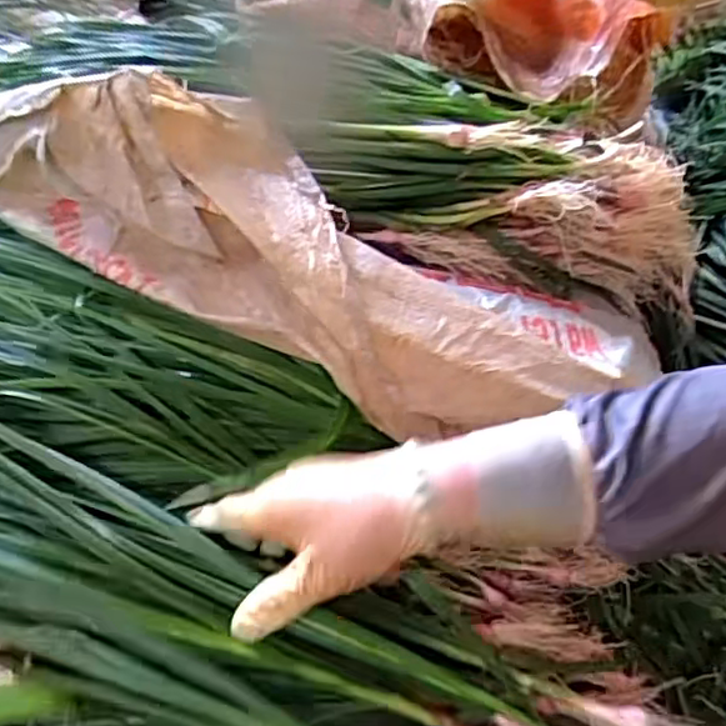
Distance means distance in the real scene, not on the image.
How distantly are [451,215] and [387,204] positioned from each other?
1.91 inches

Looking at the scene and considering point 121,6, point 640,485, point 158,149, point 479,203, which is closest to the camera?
point 640,485

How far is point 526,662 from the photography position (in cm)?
44.0

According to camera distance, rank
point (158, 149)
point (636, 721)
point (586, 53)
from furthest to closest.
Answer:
point (586, 53) > point (158, 149) > point (636, 721)

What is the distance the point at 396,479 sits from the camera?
35.0cm

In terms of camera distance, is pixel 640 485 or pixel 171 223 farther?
pixel 171 223

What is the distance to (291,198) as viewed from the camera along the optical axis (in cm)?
46.2

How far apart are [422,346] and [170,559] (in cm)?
17.7

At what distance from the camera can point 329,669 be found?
39.2 cm

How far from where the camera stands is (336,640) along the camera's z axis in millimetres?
394

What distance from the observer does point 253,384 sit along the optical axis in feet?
1.544

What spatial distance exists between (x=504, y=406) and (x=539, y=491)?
3.93 inches

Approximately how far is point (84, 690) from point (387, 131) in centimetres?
41.9

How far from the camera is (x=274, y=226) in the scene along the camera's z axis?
16.83 inches

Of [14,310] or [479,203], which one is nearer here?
[14,310]

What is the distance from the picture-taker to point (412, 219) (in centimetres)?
58.3

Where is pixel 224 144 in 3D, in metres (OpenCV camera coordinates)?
(-0.086, -0.135, 0.491)

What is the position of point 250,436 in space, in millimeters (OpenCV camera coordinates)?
(-67, 44, 461)

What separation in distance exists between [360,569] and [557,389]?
0.170 metres

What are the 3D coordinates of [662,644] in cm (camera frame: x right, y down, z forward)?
(22.8, 21.3, 56.5)

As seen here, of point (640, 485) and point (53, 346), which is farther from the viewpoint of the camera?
point (53, 346)

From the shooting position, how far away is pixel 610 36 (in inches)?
27.48

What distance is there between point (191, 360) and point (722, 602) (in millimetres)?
398
